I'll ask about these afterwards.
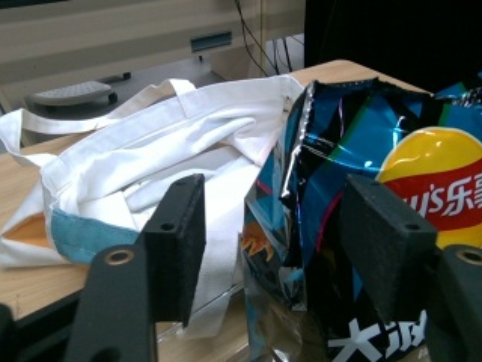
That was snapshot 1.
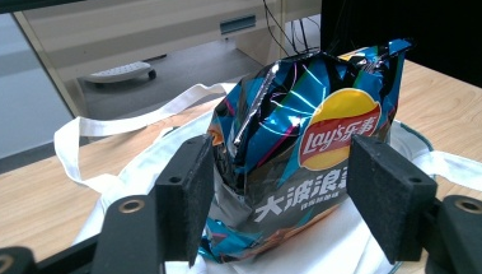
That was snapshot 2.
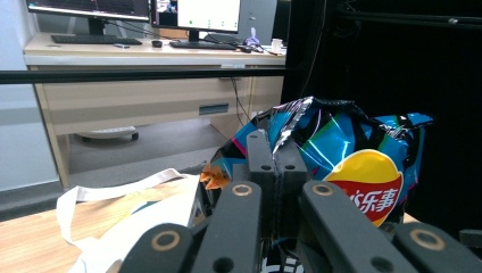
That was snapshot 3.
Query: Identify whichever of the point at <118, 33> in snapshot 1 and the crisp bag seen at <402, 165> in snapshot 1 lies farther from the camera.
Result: the point at <118, 33> in snapshot 1
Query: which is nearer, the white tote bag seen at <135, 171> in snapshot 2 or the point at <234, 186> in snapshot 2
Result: the point at <234, 186> in snapshot 2
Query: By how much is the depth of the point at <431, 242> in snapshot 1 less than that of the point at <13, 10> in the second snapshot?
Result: 0.723m
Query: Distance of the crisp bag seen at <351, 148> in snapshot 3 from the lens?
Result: ~0.120m
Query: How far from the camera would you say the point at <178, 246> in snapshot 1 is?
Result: ~0.074m
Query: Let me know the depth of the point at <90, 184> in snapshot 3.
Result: ~1.418m
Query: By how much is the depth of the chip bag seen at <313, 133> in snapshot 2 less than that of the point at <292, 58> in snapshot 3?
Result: 1.296m
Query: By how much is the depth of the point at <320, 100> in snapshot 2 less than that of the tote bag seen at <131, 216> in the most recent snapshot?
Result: 0.215m
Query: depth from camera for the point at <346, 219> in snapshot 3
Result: ~0.060m
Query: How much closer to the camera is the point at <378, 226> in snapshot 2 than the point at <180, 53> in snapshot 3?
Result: 1.323m
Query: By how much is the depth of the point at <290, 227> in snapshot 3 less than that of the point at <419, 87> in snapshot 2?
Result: 0.399m
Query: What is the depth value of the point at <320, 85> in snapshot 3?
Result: ~1.547m
